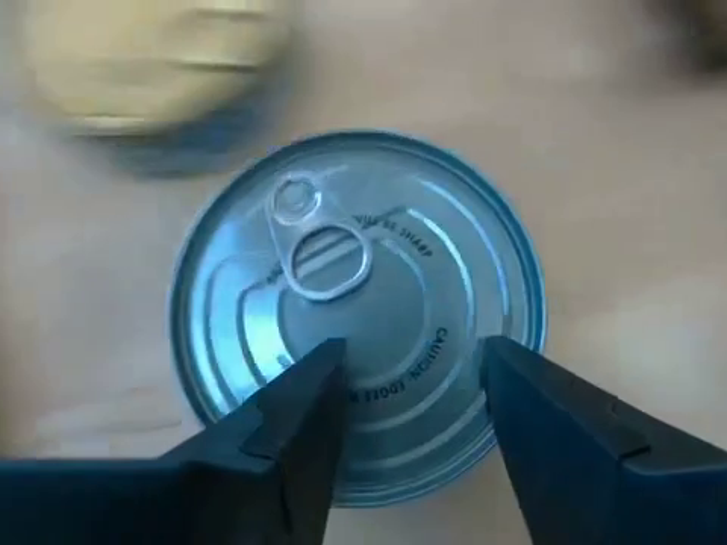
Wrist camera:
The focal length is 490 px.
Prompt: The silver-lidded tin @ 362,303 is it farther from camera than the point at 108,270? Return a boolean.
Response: false

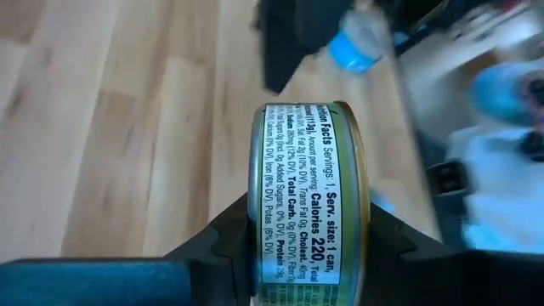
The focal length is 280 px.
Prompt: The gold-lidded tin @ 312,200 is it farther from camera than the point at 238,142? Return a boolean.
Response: false

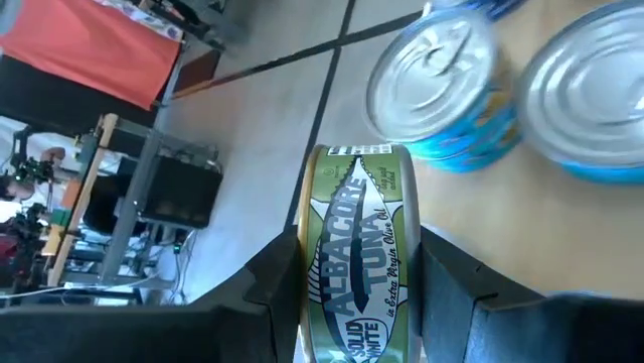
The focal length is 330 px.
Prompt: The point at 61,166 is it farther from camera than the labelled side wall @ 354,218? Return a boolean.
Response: true

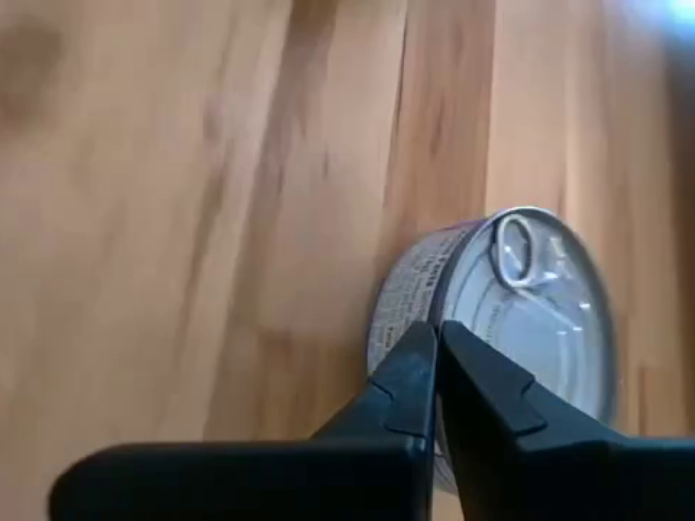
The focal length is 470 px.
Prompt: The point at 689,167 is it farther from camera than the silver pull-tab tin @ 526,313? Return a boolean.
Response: true

